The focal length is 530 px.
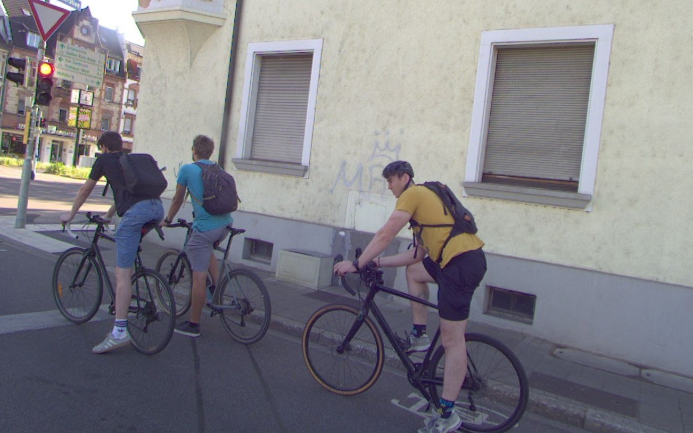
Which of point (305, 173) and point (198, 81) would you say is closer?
point (305, 173)

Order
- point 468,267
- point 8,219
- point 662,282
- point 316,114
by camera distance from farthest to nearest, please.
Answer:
point 8,219 > point 316,114 > point 662,282 > point 468,267

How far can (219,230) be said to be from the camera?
16.5ft

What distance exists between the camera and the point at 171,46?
376 inches

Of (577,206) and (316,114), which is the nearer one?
(577,206)

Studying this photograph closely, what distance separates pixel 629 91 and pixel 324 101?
13.5ft

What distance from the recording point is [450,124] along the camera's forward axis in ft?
22.8

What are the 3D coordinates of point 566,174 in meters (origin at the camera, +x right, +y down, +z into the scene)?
(2.67, -0.49, 6.40)

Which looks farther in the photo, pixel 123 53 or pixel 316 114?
pixel 123 53

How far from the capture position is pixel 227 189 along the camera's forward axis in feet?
16.3

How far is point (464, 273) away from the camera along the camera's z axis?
353 centimetres

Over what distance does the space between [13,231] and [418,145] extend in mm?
7734

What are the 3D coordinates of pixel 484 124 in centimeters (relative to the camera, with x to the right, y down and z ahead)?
(177, -115, 675)

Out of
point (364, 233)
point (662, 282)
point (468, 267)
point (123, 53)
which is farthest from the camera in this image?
point (123, 53)

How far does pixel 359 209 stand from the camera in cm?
765

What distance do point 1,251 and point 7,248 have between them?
0.32m

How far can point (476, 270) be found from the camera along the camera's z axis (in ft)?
11.6

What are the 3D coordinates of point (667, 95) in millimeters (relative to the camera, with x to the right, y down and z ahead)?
(3523, -1278, 5763)

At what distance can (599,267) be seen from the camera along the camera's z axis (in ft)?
19.9

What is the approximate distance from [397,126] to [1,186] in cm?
1853

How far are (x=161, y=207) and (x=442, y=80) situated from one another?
4211 millimetres

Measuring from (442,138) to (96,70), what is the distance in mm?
7802

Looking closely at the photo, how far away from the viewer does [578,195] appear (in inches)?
239
